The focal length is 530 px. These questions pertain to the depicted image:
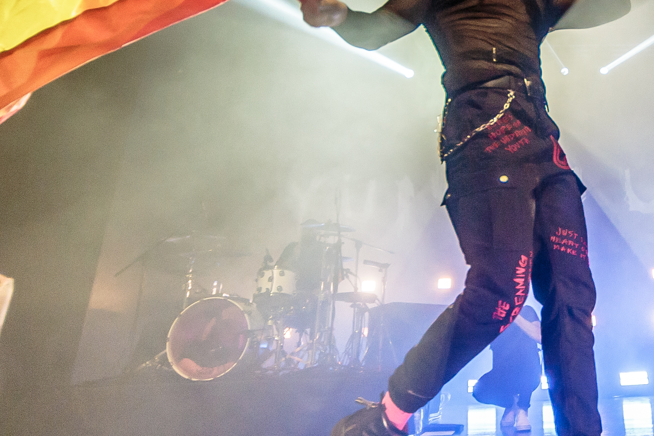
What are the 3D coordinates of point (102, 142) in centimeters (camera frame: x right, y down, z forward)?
(-153, -52, 345)

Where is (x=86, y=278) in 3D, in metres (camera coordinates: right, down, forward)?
(-1.57, 0.39, 3.34)

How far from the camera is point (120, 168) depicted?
12.4 ft

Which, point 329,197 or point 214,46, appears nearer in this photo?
point 214,46

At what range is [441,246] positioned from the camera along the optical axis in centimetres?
925

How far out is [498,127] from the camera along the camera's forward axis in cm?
125

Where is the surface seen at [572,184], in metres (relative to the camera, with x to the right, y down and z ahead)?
(0.58, -0.09, 1.31)

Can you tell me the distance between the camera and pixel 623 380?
26.5 feet

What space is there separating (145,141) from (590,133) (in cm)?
738

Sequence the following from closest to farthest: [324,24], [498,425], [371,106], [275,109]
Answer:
[324,24], [498,425], [275,109], [371,106]

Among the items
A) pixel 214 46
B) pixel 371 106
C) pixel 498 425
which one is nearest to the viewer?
pixel 498 425

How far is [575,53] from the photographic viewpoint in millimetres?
8718

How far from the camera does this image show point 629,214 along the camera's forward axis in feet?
28.9

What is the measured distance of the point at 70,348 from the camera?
3204mm

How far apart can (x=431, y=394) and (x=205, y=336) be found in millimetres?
2778

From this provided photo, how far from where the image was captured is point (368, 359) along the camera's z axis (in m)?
4.79

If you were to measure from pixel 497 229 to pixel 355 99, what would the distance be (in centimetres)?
703

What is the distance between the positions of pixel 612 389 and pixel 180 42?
7.45 metres

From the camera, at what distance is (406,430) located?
1.29 meters

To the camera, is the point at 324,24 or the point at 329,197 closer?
the point at 324,24

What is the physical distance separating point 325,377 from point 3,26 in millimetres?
2601

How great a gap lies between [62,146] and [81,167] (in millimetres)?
215

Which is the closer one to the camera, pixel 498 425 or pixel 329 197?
pixel 498 425
